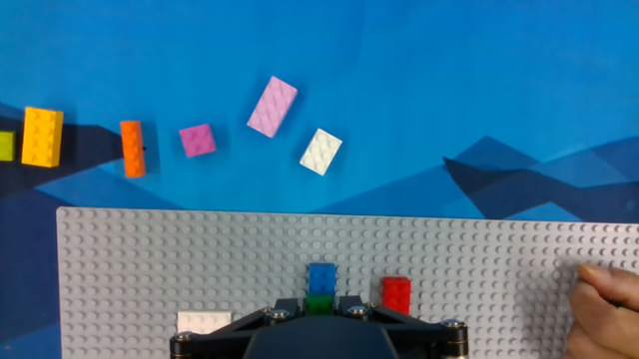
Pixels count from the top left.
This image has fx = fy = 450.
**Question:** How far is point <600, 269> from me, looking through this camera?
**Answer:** 28.3 cm, roughly.

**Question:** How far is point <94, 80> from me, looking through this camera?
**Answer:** 26.3 cm, roughly.

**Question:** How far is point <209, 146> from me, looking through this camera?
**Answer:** 26.4 cm, roughly.

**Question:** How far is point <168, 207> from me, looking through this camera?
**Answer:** 27.7 cm, roughly.

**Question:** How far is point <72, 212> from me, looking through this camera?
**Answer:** 27.3 cm, roughly.

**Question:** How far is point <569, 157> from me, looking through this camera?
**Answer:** 29.0 cm, roughly.

